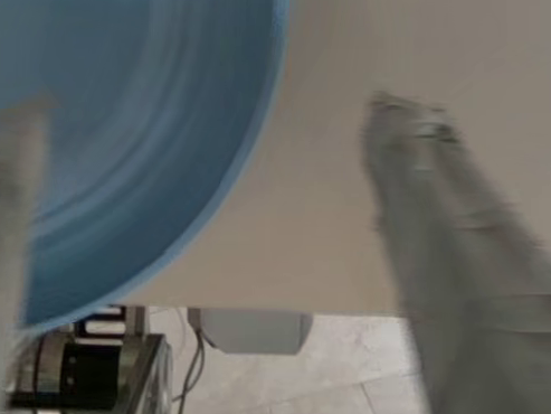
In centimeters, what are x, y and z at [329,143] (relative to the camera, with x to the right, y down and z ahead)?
(1.2, -1.6, 18.0)

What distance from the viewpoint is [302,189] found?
0.187 metres

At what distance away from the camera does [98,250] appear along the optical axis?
184 millimetres

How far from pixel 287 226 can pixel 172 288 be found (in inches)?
1.48

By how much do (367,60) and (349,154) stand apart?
0.025 metres

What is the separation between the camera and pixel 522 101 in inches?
6.95

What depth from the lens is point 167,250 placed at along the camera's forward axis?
17.0 centimetres

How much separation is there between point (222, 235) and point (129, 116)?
0.134ft

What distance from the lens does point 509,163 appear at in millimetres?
186

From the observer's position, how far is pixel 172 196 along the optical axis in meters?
0.174

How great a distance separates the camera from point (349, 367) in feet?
4.615

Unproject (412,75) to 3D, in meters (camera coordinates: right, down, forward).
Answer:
(0.031, -0.030, 0.171)

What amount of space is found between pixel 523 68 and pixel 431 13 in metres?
0.026

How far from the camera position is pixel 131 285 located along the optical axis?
0.175 m

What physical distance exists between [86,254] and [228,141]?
5.4cm

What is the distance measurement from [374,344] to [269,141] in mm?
1244

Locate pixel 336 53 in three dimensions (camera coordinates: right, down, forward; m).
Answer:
(0.013, -0.035, 0.167)

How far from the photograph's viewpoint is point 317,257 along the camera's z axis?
0.200 metres
